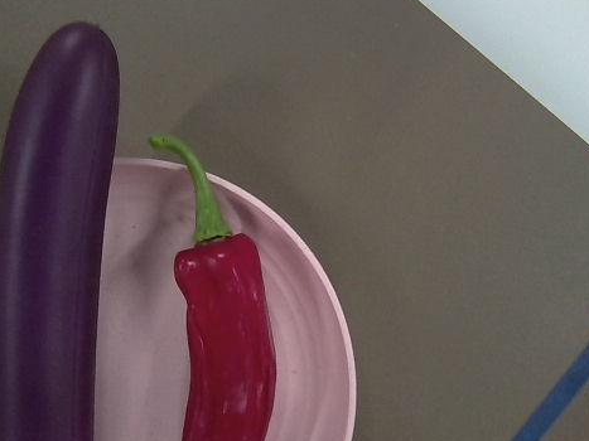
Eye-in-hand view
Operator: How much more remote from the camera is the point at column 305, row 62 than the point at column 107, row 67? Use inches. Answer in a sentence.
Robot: The point at column 305, row 62 is 3.0 inches farther back.
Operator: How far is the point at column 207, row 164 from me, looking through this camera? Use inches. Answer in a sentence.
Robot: That's 11.1 inches.
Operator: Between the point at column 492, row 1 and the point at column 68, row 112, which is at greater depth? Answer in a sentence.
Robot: The more distant is the point at column 492, row 1.
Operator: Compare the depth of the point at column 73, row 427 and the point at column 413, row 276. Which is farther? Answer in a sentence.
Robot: The point at column 413, row 276 is the more distant one.
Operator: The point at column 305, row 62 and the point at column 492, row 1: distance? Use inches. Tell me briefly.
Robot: Looks like 4.6 inches.
